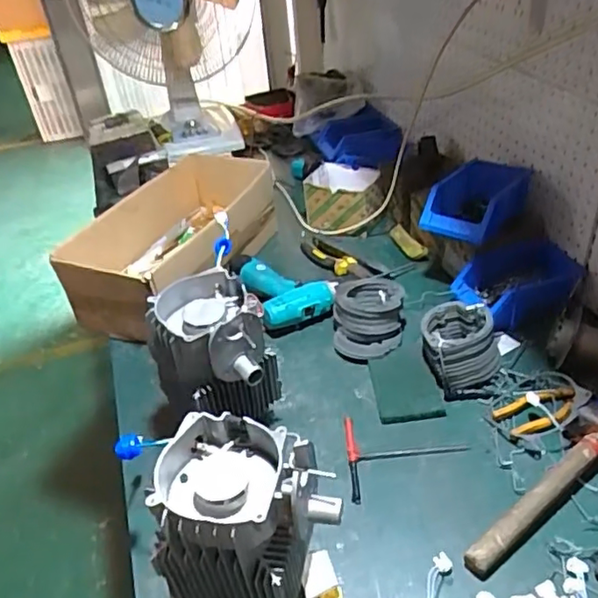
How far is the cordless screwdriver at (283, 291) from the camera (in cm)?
105.2
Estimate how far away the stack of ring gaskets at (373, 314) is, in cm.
95.2
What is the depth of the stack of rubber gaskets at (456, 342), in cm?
88.0
